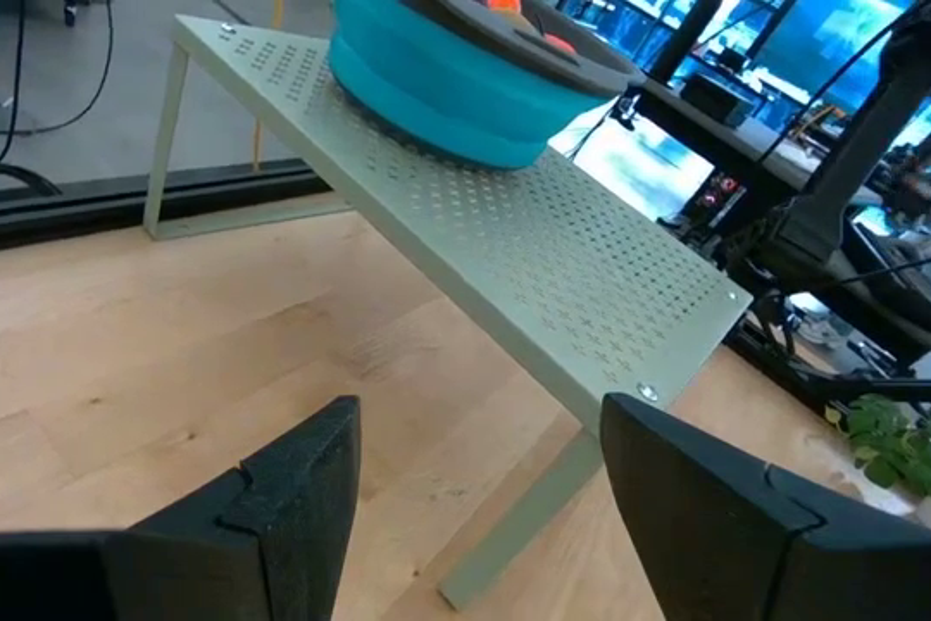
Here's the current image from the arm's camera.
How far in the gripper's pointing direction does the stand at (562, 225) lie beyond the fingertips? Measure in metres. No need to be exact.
0.21 metres

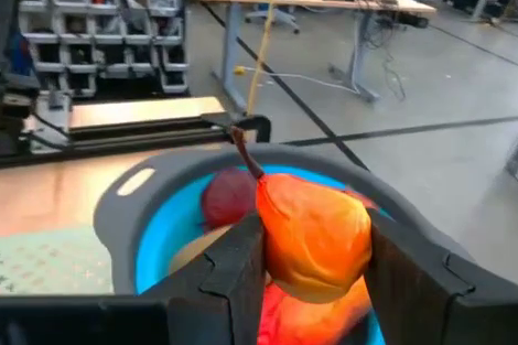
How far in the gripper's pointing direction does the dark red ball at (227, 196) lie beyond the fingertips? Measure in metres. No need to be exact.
0.12 metres

